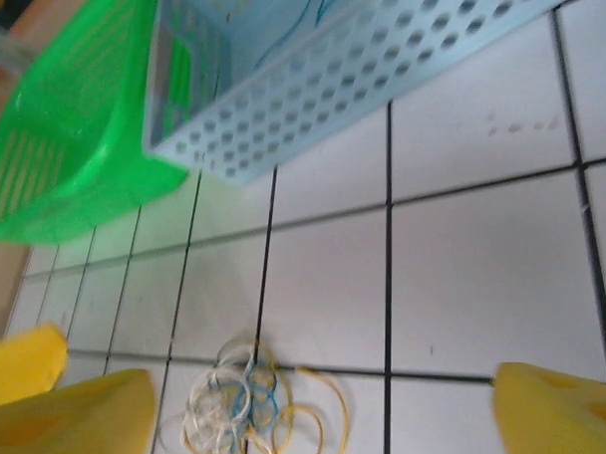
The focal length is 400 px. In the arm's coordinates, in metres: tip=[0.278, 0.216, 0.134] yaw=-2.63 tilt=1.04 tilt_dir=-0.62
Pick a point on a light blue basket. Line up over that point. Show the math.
Light blue basket: pixel (287, 72)
Spot straight below the gripper: (477, 402)
Gap right in the image: about -0.050 m
Gap up in the image: about 0.177 m
Image right, in the arm's axes = (cos(yaw), sin(yaw)) = (cos(-2.63), sin(-2.63)) = (-0.872, -0.490)
Image up, in the arm's axes = (-sin(yaw), cos(yaw)) = (0.490, -0.872)
Move = gap right * image right + gap up * image up = -0.050 * (-0.872, -0.490) + 0.177 * (0.490, -0.872) = (0.130, -0.130) m
New position = tip + move = (0.278, 0.216) + (0.130, -0.130) = (0.408, 0.086) m
Distance to move = sqrt(0.130^2 + (-0.130)^2) = 0.184 m
Lined up to begin with (within 0.02 m)? 0.184 >= 0.02, so no
